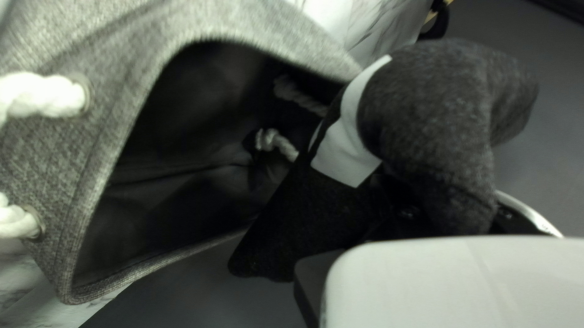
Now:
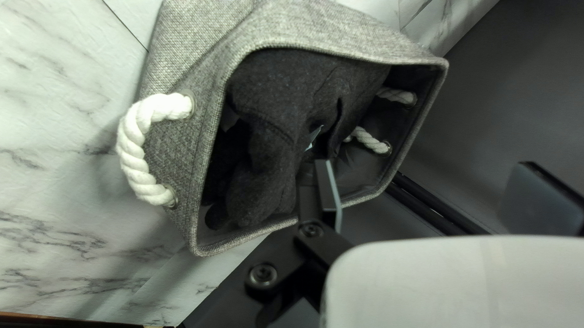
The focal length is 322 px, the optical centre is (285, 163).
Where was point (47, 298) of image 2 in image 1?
out of view
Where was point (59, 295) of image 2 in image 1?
out of view
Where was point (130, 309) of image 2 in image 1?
out of view
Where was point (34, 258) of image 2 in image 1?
out of view
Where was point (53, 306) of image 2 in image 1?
out of view
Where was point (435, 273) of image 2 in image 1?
on the gripper
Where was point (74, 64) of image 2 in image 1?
out of view
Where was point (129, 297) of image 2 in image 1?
out of view
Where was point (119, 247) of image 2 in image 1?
out of view
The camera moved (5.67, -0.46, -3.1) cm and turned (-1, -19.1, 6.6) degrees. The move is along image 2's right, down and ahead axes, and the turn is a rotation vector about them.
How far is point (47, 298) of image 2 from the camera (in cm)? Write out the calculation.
Same point in image 1: out of view, so can't triangulate
Depth ~ 34.6 cm
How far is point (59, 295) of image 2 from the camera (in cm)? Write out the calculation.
Same point in image 1: out of view, so can't triangulate
Depth ~ 35.4 cm
